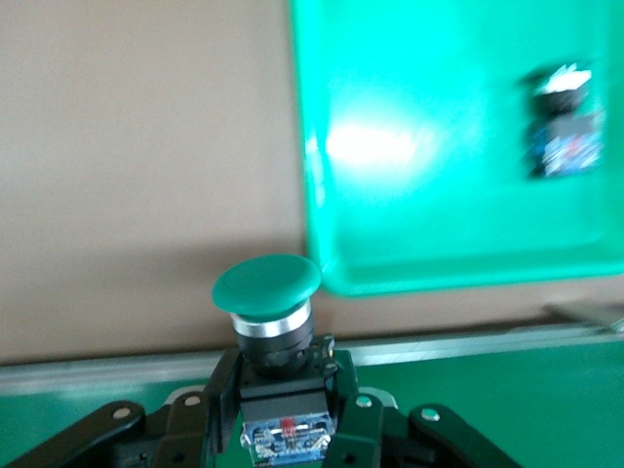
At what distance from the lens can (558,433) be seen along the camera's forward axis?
0.241 m

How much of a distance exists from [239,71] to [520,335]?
0.873ft

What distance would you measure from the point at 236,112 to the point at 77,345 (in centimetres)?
21.9

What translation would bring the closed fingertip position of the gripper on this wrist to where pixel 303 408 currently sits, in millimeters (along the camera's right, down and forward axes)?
(7, 2, -29)

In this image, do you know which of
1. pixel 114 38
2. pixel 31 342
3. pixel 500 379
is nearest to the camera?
pixel 500 379

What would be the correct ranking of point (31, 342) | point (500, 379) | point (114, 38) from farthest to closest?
point (31, 342) > point (114, 38) > point (500, 379)

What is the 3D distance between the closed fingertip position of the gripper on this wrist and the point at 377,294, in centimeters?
12.5

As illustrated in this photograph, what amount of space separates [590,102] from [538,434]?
24.2cm

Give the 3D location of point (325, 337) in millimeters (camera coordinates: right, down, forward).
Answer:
(5, 44, 161)

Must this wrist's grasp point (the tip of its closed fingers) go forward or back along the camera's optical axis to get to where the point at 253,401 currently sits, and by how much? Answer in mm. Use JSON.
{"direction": "back", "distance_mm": 29}

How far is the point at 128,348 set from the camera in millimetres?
294

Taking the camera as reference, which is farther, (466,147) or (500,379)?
(466,147)

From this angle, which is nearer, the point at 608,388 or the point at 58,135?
the point at 608,388

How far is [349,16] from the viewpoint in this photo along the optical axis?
27.5 centimetres

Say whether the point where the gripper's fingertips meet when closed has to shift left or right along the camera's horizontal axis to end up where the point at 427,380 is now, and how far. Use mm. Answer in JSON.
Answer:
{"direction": "right", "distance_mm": 82}

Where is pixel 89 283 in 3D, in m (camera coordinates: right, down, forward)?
(-0.173, 0.037, 0.288)

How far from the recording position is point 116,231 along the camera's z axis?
0.934 ft

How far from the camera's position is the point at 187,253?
28.8cm

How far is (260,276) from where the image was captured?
146 millimetres

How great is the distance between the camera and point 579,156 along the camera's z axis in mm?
261

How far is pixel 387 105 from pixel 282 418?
22.9cm

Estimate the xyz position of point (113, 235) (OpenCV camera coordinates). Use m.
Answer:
(-0.153, 0.000, 0.285)

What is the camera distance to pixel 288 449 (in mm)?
142

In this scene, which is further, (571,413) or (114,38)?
(114,38)

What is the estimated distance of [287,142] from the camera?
28.1cm

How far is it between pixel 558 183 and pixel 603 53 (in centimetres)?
10.1

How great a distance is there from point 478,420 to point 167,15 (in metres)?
0.349
